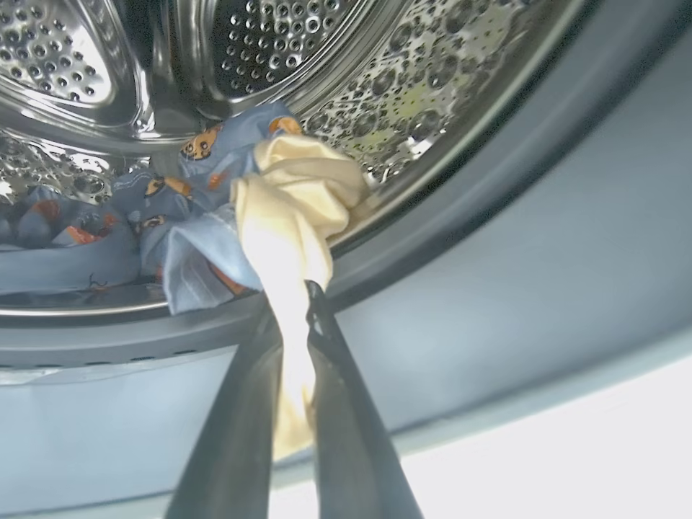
### In three-dimensional space, how far apart are pixel [50, 288] and pixel [113, 473]? (Unit: centimeters) Roughly is fine. Use a full sentence.
Going straight from pixel [50, 288] to pixel [113, 473] covers 9 cm.

### Compute the depth of pixel [32, 492] in camera coordinates. (Unit: centimeters) Roughly is fine. Use a full sentence.
Pixel [32, 492] lies at roughly 13 cm from the camera.

### From where this photo was taken, how far away is pixel [113, 473]? (Unit: centimeters) Roughly is fine. Use a full sentence.
From the viewpoint of this photo, pixel [113, 473] is 13 cm away.

### Give me the range from the camera to pixel [50, 288]. (Unit: centimeters) Roughly is fine. Use a full sentence.
From the lens, pixel [50, 288] is about 16 cm away.

### what's the real distance pixel [21, 485] to pixel [6, 333]
(Unit: centimeters) Roughly is fine. Use a full sentence.
The Euclidean distance from pixel [21, 485] to pixel [6, 333] measures 6 cm.

